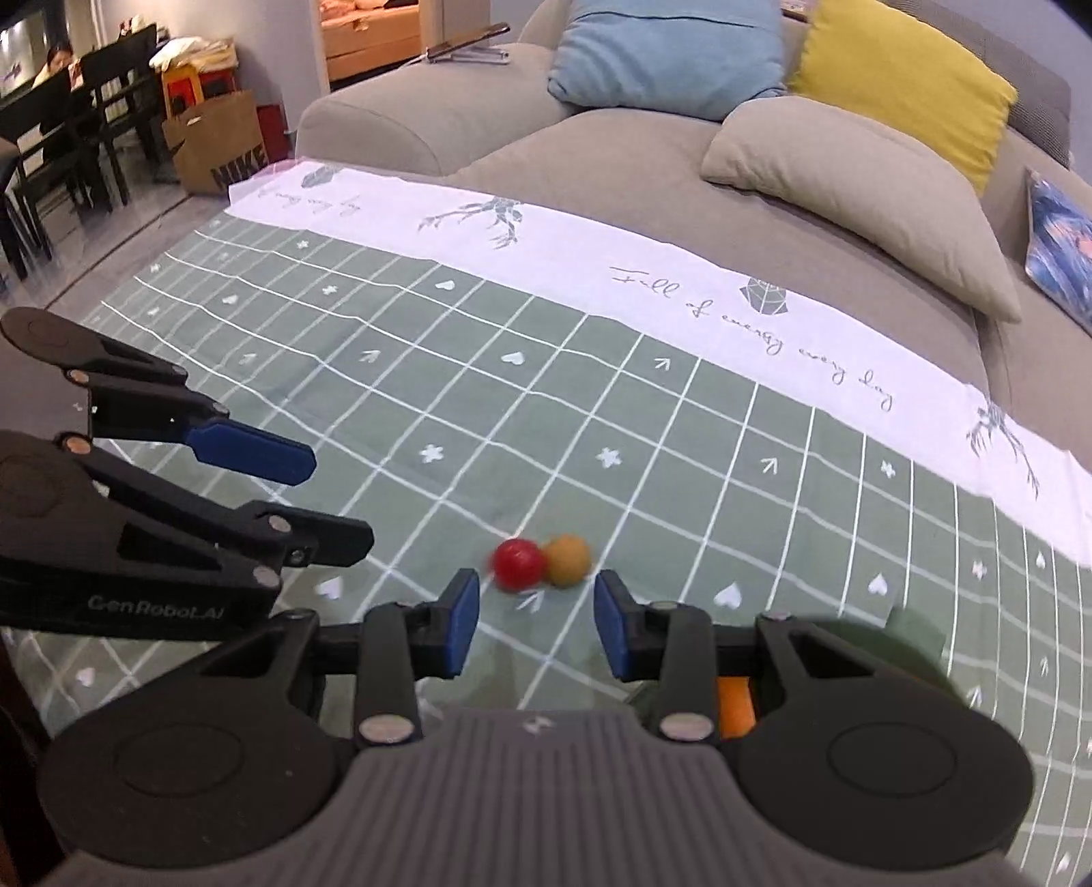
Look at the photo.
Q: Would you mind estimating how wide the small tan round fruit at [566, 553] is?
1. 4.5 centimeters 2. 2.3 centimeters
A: 2.
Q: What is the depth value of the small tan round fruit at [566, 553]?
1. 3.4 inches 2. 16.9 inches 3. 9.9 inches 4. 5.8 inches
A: 3.
